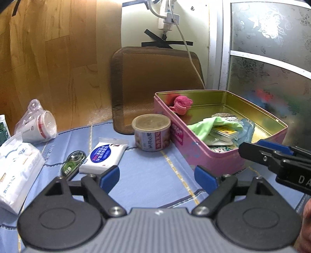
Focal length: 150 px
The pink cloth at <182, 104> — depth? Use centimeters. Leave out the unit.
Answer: 42.0
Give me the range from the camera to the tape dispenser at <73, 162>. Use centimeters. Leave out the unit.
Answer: 25.2
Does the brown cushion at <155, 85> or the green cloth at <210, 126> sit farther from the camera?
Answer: brown cushion
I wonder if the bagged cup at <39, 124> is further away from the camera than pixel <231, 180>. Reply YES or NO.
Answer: YES
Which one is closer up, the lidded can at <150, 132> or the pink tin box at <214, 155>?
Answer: pink tin box
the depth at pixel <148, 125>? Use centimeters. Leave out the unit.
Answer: 30.2
